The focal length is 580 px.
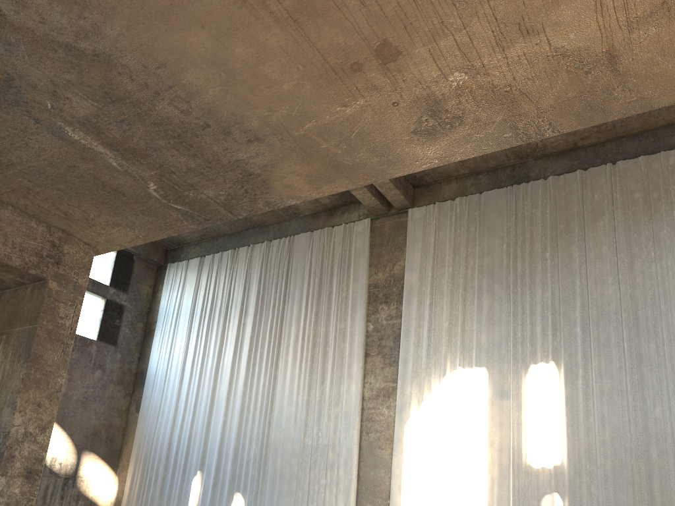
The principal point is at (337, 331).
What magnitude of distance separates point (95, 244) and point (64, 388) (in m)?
11.2

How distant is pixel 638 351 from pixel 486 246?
3953mm

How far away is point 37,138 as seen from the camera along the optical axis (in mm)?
4758

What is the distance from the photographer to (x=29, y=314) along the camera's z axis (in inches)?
243

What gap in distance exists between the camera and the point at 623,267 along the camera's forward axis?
1126 cm

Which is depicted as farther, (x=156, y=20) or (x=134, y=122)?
(x=134, y=122)

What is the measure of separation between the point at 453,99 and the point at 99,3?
2270mm

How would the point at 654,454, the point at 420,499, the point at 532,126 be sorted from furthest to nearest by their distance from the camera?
the point at 420,499
the point at 654,454
the point at 532,126

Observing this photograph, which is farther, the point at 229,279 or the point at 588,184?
the point at 229,279

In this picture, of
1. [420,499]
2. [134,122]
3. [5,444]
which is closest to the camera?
[134,122]

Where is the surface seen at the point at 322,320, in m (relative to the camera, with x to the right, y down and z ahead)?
(-0.38, -0.28, 14.86)

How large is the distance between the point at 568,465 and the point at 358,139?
848cm

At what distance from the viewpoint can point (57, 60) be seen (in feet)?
12.8

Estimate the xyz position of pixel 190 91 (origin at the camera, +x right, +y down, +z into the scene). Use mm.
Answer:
(-1028, -1684, 4062)

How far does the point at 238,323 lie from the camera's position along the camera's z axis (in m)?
16.5

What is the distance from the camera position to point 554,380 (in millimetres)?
11322

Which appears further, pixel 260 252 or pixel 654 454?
pixel 260 252

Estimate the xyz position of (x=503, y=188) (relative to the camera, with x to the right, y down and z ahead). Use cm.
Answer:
(380, -327, 1330)

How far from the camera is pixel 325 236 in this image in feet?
51.9

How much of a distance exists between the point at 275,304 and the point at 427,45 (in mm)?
12762

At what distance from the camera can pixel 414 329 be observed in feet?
43.9

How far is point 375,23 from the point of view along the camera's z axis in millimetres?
3376

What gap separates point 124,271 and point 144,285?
825 millimetres
